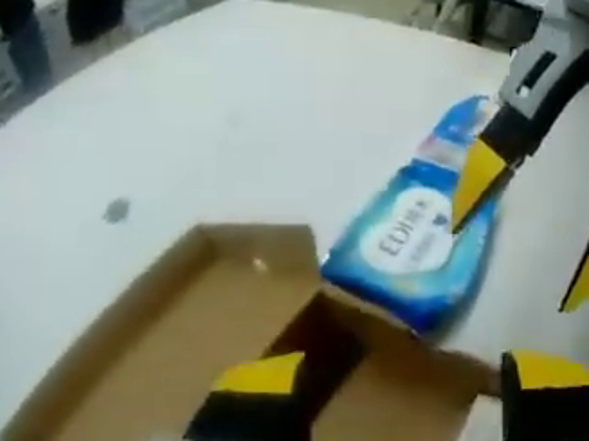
Query: Let me know the depth of the spot at pixel <103, 143>. Measure in inches.
Result: 21.9 in
Query: How far is the spot at pixel <433, 157> from me, looking through this camera in inches?
Result: 14.8 in
Query: Length of the straight line joining the white tabletop near <179, 119> and the brown cardboard shoe box near <179, 371> in inches?
Result: 15.9 in
Query: From the camera, how far is the brown cardboard shoe box near <179, 371> in inches?
Result: 10.9 in
Query: Let me check the distance from the spot at pixel <103, 143> to the spot at pixel <128, 258>. Measure in inches.
Result: 10.3 in
Query: how far is it the spot at pixel <431, 94> to the spot at pixel <433, 157>
Measure in inches.
Result: 8.5 in
